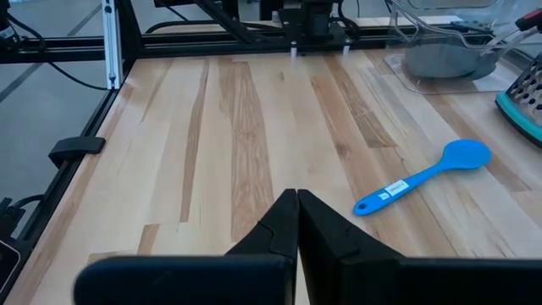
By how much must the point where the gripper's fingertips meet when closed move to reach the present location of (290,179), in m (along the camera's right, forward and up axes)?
(0.011, 0.210, -0.010)

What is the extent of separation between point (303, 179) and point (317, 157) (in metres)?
0.042

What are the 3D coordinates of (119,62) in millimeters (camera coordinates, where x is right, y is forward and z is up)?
(-260, 466, 157)

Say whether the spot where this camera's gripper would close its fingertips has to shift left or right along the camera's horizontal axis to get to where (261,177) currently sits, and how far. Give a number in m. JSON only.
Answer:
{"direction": "left", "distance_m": 0.023}

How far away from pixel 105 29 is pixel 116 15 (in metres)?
0.030

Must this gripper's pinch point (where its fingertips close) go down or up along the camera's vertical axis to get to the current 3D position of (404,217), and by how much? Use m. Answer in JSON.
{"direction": "down", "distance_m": 0.047}

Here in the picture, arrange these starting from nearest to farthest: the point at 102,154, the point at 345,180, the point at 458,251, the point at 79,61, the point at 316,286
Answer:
the point at 316,286 → the point at 458,251 → the point at 345,180 → the point at 102,154 → the point at 79,61

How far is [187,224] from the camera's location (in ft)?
0.906

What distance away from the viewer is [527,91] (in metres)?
0.366

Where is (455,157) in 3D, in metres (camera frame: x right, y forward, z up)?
(0.220, 0.328, -0.003)

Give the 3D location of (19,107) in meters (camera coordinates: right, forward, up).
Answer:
(-1.654, 1.785, 0.308)

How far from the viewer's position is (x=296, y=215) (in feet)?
0.260

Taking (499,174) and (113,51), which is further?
(113,51)

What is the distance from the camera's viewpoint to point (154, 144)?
0.360 m

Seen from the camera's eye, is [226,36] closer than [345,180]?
No

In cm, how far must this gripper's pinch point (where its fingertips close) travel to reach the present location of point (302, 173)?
21.8

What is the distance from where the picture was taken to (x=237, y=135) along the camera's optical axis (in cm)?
37.3

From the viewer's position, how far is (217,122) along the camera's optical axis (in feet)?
1.291

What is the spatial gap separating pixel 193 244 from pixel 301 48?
1.396ft

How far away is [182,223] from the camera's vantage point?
0.908 ft

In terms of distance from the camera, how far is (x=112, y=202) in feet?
0.964

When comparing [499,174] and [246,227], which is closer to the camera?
[246,227]

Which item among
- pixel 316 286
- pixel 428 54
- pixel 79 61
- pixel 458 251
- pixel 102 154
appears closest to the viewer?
pixel 316 286

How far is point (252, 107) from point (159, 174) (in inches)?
6.73

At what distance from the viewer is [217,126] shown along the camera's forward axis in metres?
0.387

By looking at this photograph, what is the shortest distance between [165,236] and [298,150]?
183mm

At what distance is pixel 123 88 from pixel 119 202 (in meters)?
0.245
